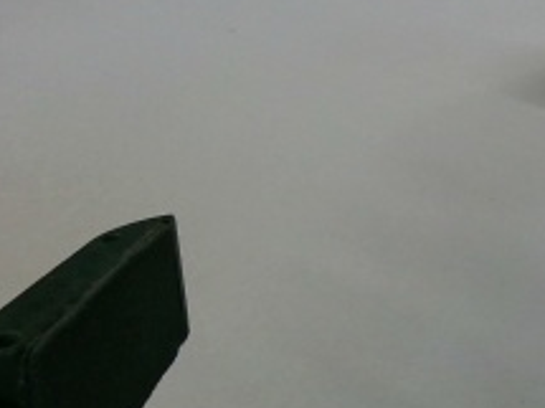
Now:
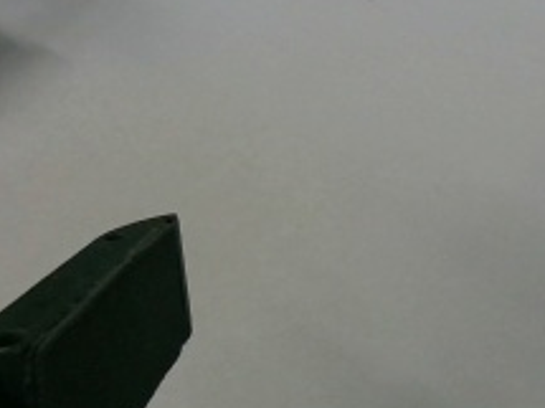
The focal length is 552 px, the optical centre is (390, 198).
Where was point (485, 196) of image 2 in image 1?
[327, 203]
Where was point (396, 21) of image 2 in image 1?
[255, 49]
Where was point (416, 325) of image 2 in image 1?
[252, 332]
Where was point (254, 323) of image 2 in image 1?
hidden
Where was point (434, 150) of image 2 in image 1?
[282, 166]
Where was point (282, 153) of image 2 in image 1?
[132, 187]
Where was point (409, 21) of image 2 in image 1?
[267, 47]
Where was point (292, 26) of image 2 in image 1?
[152, 64]
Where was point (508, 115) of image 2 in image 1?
[356, 124]
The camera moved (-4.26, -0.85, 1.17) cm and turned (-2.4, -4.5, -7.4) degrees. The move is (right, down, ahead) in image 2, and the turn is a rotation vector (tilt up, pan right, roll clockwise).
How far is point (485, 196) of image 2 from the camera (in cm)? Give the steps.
In image 1: (327, 203)
Lens distortion: small
Corrected for the turn = (327, 203) rotated by (2.4, 4.5, 7.4) degrees = (372, 175)
Shift in x = 372 - 485 = -113 px
Pixels from centre = 372 - 390 = -18 px
Depth = (focal length × move right - pixels from centre × move ahead) / shift = (552 × (-4.26) - (-18) × 1.17) / (-113) = (-2351.52 - (-21.06)) / (-113) = -2330.46 / (-113) = 20.6 cm
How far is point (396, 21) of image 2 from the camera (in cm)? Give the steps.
In image 1: (255, 49)
Lens distortion: small
Corrected for the turn = (255, 49) rotated by (2.4, 4.5, 7.4) degrees = (320, 13)
Shift in x = 320 - 396 = -76 px
Pixels from centre = 320 - 390 = -70 px
Depth = (focal length × move right - pixels from centre × move ahead) / shift = (552 × (-4.26) - (-70) × 1.17) / (-76) = (-2351.52 - (-81.9)) / (-76) = -2269.62 / (-76) = 29.9 cm
